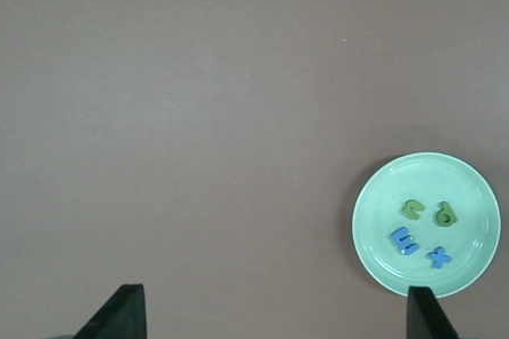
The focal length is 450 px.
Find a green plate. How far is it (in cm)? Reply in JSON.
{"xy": [429, 178], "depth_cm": 61.5}
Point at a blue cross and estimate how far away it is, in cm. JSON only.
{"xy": [436, 255], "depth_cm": 61.3}
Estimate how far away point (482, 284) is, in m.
0.624
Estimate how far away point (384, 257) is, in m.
0.619
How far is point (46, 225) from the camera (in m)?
0.632
